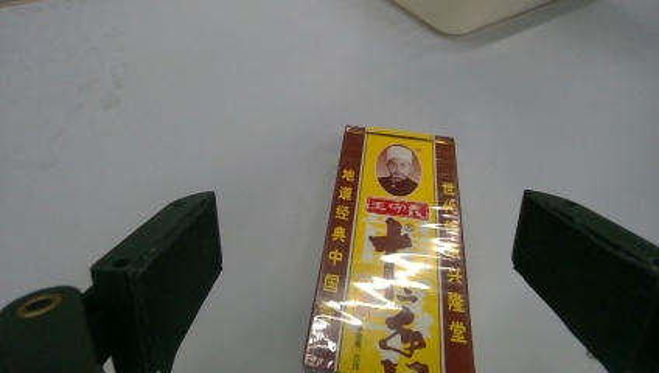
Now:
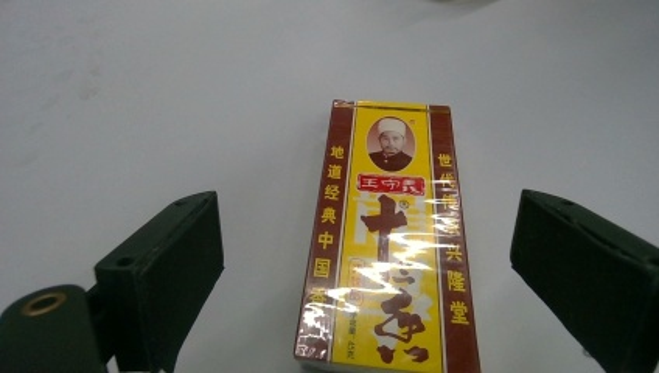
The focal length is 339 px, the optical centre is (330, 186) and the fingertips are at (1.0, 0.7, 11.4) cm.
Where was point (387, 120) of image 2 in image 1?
[396, 147]
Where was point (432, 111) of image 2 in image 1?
[438, 141]
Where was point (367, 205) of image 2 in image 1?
[375, 227]
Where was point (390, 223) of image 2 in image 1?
[396, 244]
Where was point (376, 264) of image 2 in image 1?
[382, 282]
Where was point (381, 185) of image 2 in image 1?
[388, 208]
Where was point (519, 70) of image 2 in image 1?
[519, 107]
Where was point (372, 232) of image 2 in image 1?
[379, 252]
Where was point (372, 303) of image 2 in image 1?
[377, 319]
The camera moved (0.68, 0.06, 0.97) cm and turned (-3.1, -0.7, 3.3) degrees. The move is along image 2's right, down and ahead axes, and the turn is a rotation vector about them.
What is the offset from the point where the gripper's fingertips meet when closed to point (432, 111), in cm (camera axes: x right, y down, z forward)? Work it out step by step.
Match in image 1: (438, 141)
Lens distortion: small
Without the rotation = (438, 141) rotated by (3.1, 0.7, -3.3) degrees = (440, 116)
Disparity in x = 440 - 432 = 8 px, too small to triangulate
Depth ≈ 16.5 cm
Right of the camera = (x - centre x) · depth / focal length = (432 - 330) · 16.5 / 339 = 5.0 cm
Down from the camera = (y - centre y) · depth / focal length = (111 - 186) · 16.5 / 339 = -3.7 cm
Offset = (right, down, depth) - fingertips = (5.0, -3.7, 16.5) - (1.0, 0.7, 11.4) = (4.0, -4.4, 5.1) cm
Would the fingertips close on that exact spot? no
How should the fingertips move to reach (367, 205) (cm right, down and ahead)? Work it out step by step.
Match in image 1: (375, 227)
Lens distortion: small
Without the rotation = (375, 227) rotated by (3.1, 0.7, -3.3) degrees = (381, 206)
Disparity in x = 381 - 367 = 14 px
Pixels from centre = 381 - 330 = 51 px
Depth = (focal length · move right - pixels from centre · move ahead) / disparity = (339 · 0.68 - 51 · 0.97) / 14 = (230.52 - 49.47) / 14 = 181.05 / 14 = 12.9 cm
Right of the camera = (x - centre x) · depth / focal length = (367 - 330) · 12.9 / 339 = 1.4 cm
Down from the camera = (y - centre y) · depth / focal length = (205 - 186) · 12.9 / 339 = 0.7 cm
Offset = (right, down, depth) - fingertips = (1.4, 0.7, 12.9) - (1.0, 0.7, 11.4) = (0.4, 0.0, 1.5) cm
Would the fingertips close on that exact spot? no
